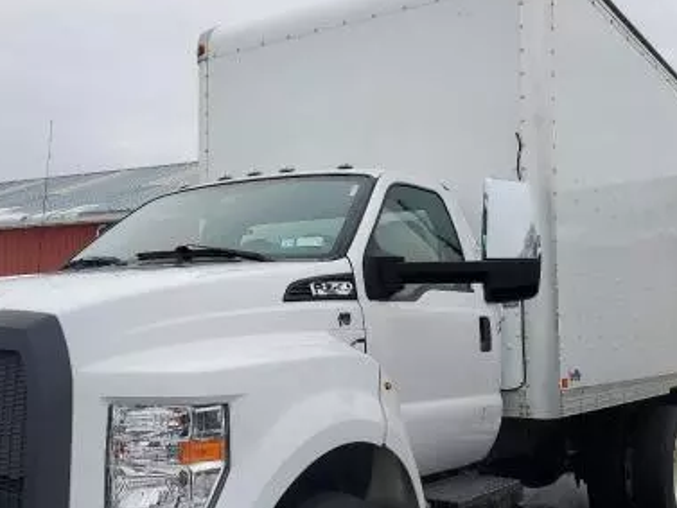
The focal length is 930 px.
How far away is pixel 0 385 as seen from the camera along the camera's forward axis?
249cm

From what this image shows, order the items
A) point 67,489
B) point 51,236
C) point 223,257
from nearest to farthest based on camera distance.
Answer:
point 67,489 < point 223,257 < point 51,236

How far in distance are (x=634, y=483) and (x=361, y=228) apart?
11.6ft

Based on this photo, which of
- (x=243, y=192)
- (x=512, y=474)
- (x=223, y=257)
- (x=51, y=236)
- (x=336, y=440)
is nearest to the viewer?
(x=336, y=440)

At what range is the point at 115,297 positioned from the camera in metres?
2.71

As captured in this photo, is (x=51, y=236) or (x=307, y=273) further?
(x=51, y=236)

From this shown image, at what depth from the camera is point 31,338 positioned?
2465mm

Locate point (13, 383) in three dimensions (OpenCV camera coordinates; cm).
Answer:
(-90, 36, 248)

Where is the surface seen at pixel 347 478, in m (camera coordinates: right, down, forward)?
(0.03, 0.82, 3.35)

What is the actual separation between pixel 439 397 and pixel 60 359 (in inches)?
80.2

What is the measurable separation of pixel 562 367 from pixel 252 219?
6.37ft

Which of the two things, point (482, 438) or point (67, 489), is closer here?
point (67, 489)

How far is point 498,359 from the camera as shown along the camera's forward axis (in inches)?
185

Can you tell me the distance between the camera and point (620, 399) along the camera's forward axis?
5.73 metres

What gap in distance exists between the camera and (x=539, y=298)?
4.88 meters

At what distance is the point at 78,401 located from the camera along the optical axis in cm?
246

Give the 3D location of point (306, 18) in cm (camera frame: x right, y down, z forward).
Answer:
(-20, -141, 569)

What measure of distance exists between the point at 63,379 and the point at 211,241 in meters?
1.54

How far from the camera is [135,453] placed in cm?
249

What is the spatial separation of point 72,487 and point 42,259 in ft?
55.2

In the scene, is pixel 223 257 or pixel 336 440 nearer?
pixel 336 440

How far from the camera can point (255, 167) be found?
5793mm

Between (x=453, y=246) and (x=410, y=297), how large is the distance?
745 millimetres
